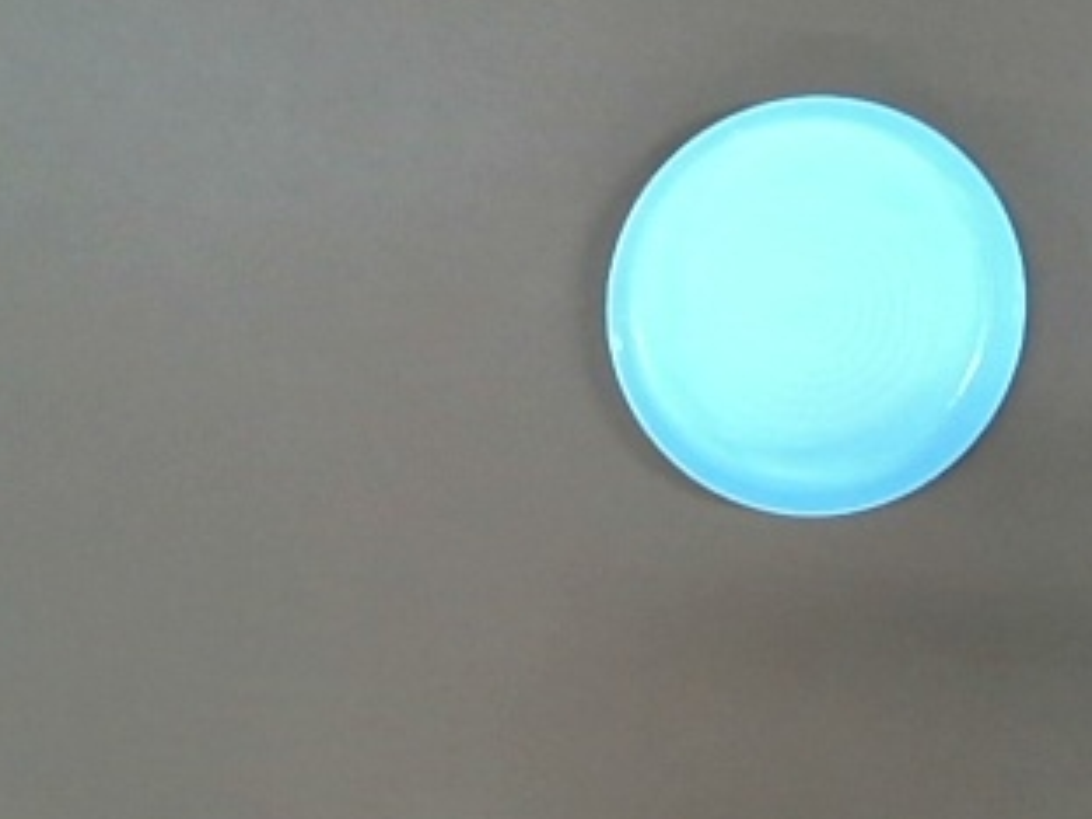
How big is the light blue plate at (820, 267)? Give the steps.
Actual size ≈ 18.5 cm
Edge pixels: (668, 454), (965, 158)
Size in the image = sqrt((965 - 668)^2 + (454 - 158)^2) = 419 px
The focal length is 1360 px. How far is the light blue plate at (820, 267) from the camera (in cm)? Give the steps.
Distance from the camera = focal length * actual size / size in the image = 1360 * 18.5 / 419 = 60.0 cm
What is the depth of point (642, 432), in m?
0.626
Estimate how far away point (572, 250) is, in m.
0.614
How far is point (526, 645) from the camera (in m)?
0.641
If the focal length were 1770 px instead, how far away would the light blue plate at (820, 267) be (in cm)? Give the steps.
Distance from the camera = focal length * actual size / size in the image = 1770 * 18.5 / 419 = 78.2 cm
